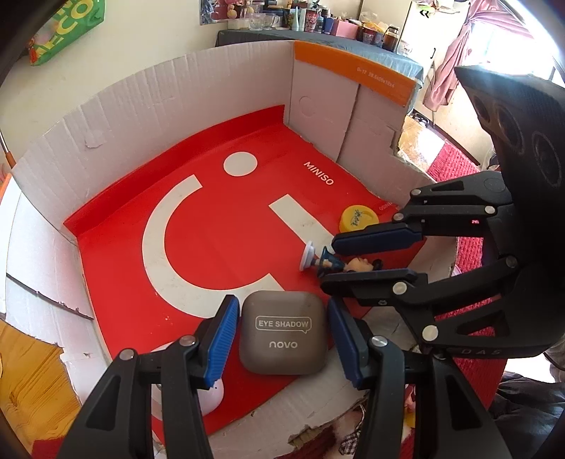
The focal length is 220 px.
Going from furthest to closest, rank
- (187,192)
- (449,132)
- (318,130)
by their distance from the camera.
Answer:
(449,132) → (318,130) → (187,192)

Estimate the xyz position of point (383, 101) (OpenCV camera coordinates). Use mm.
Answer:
(77, -110, 126)

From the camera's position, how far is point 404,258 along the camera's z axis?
0.500 feet

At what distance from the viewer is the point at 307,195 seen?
0.18 meters

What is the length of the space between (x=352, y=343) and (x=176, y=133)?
202 millimetres

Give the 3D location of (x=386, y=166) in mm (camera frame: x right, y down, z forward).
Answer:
(89, -68, 163)

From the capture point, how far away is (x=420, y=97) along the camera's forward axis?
5.605 ft

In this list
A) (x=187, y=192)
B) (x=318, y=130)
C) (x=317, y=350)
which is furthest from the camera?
(x=318, y=130)

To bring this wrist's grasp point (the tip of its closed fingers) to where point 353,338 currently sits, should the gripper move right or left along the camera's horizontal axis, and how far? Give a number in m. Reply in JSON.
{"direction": "right", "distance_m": 0.029}

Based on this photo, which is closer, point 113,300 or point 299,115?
point 113,300

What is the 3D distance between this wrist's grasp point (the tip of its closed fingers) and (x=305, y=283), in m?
0.02

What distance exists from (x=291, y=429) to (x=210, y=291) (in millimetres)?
99

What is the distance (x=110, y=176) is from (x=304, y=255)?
174 mm

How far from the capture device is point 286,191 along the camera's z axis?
0.18 m

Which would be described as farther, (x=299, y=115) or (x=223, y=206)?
(x=299, y=115)

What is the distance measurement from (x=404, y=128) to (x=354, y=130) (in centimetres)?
20.8

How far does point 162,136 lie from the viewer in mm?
150

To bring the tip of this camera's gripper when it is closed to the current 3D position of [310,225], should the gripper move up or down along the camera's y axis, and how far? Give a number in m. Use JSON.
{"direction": "up", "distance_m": 0.050}

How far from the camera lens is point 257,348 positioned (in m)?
0.10

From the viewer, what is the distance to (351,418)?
0.10m

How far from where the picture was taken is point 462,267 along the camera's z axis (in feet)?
0.54

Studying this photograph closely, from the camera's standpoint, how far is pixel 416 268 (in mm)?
136

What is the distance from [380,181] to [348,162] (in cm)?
3.9

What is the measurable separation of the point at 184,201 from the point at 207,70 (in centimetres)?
11.7

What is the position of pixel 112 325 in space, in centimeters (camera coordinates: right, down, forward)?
(-12.6, 6.0, 11.5)

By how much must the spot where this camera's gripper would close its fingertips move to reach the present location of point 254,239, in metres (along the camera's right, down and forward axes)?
(-0.021, -0.039, 0.027)

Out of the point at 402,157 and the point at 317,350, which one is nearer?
the point at 317,350
